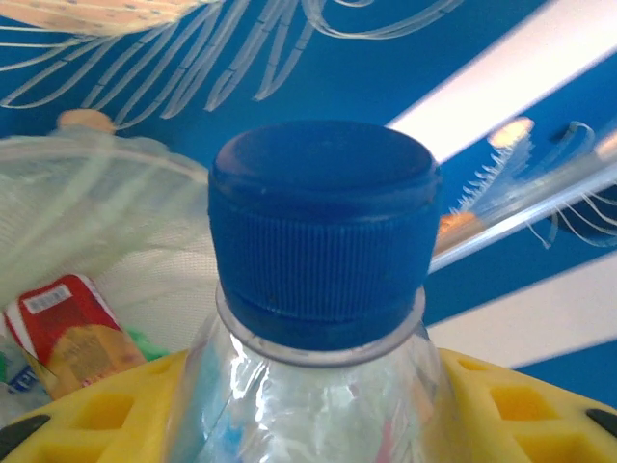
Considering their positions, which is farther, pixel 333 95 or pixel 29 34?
pixel 333 95

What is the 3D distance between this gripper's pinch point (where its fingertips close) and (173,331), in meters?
0.259

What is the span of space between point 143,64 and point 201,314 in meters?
0.188

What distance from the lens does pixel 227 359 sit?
0.229ft

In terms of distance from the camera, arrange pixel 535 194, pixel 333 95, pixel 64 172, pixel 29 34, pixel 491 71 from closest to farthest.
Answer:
pixel 64 172
pixel 29 34
pixel 333 95
pixel 491 71
pixel 535 194

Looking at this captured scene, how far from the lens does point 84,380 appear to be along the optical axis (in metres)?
0.234

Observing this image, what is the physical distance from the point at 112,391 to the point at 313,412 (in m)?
0.037

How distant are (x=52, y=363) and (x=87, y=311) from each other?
0.123ft

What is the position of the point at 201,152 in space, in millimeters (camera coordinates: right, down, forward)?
(-96, -69, 335)

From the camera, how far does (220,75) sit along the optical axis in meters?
0.271

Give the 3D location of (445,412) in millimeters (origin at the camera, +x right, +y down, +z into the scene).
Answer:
(26, 34, 71)

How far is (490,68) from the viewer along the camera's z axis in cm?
34.4

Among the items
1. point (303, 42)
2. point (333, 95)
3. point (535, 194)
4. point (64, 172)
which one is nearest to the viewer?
point (64, 172)

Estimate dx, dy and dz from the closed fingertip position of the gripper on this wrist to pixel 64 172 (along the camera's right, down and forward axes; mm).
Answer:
(-120, -63, 88)

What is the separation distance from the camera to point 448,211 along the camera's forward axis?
2.020 ft

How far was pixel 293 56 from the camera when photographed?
275mm

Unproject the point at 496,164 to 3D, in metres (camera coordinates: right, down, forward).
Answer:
(0.256, -0.091, 0.514)

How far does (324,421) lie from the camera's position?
0.062 meters

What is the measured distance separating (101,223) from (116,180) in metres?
0.039

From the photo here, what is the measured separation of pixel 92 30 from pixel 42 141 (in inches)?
3.63

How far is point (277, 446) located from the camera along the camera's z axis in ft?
0.205

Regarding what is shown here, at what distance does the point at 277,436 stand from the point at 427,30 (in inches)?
12.13

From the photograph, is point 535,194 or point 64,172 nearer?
point 64,172

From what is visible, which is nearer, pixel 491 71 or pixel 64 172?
pixel 64 172

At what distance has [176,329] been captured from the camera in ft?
1.043

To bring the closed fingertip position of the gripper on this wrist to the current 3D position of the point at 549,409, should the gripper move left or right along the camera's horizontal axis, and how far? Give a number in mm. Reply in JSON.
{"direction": "right", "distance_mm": 39}

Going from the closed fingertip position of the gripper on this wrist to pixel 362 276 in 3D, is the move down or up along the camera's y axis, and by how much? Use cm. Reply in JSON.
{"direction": "up", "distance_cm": 2.8}
